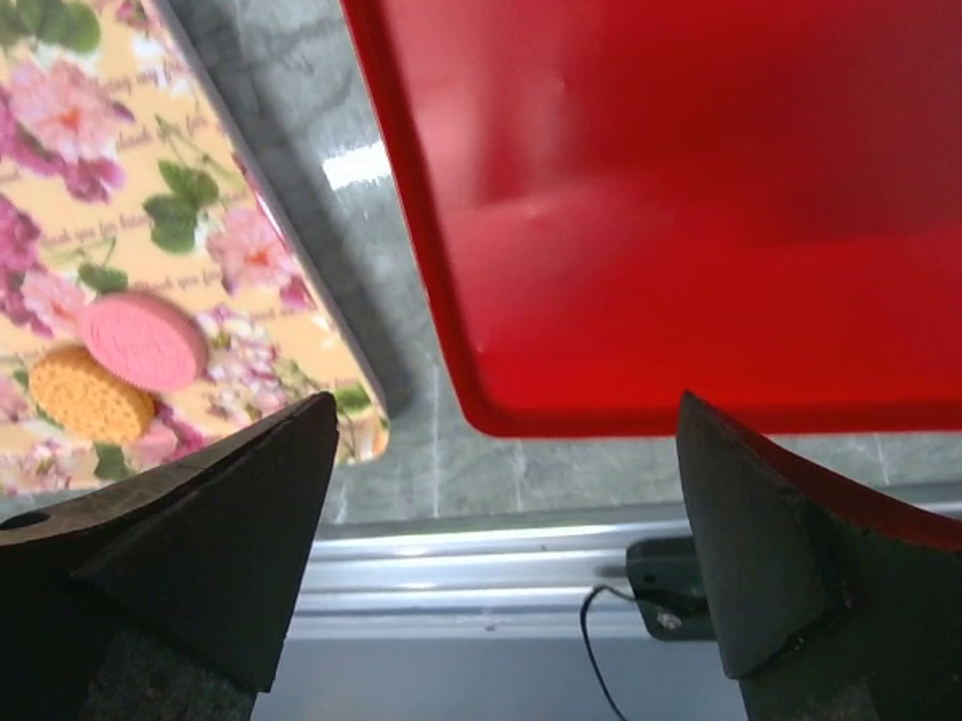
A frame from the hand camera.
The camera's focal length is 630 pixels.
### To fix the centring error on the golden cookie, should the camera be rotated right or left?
Left

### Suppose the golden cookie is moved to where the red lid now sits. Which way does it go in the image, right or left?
Right

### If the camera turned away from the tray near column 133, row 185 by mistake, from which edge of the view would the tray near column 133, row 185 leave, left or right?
Left

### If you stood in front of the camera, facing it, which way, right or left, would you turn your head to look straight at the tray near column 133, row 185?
Right

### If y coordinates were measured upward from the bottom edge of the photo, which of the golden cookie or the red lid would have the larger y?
The red lid

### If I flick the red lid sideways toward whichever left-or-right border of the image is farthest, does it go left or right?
Left

